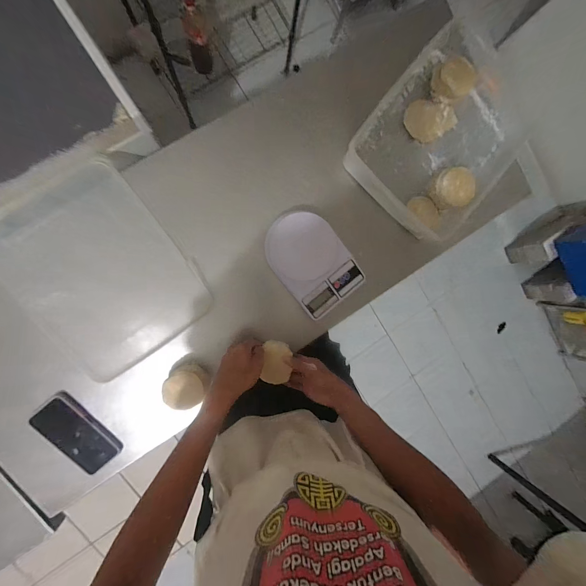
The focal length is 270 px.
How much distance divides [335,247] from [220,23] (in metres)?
1.15

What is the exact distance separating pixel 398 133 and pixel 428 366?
57.63 inches

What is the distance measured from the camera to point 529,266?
4.843 ft

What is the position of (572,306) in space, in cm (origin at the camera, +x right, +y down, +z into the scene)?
(152.9, 7.1, 150.1)

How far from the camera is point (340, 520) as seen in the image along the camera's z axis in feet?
0.91

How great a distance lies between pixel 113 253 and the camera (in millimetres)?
535

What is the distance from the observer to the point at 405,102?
58.9 centimetres

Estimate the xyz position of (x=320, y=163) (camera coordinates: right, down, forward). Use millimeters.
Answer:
(59, -282, 597)

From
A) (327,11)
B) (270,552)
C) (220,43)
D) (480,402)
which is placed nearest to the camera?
(270,552)

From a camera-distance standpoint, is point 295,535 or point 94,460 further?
point 94,460

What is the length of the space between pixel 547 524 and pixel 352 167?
219.4cm

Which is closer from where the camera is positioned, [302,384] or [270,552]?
[270,552]

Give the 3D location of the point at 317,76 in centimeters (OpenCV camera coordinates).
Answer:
(4.7, -41.8, 53.0)

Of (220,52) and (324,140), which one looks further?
(220,52)

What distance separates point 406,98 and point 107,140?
1.969ft

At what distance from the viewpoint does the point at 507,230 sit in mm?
1567

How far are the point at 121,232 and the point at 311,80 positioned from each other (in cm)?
47.2

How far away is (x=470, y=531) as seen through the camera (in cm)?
35.6

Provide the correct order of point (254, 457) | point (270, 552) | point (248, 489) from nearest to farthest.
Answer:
point (270, 552) < point (248, 489) < point (254, 457)

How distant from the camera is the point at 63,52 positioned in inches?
32.81

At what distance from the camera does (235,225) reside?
606 millimetres

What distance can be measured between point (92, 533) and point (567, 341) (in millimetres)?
2390

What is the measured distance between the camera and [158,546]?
0.34 meters
